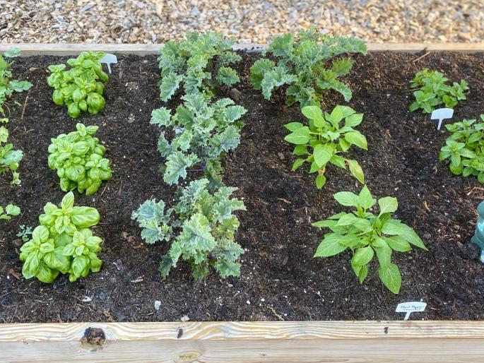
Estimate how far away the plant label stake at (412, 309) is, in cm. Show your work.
Edges: (395, 310), (426, 303)
Physical span ≈ 11.8 cm
Span in the image = √((426 - 395)² + (310 - 303)²) = 32 px
Focal length ≈ 510 px
Depth = focal length · physical span / span in the image = 510 · 11.8 / 32 = 188.1 cm
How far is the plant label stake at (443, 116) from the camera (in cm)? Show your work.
Edges: (437, 127), (453, 110)
Physical span ≈ 11.9 cm
Span in the image = √((453 - 437)² + (127 - 110)²) = 23 px
Depth = focal length · physical span / span in the image = 510 · 11.9 / 23 = 263.9 cm
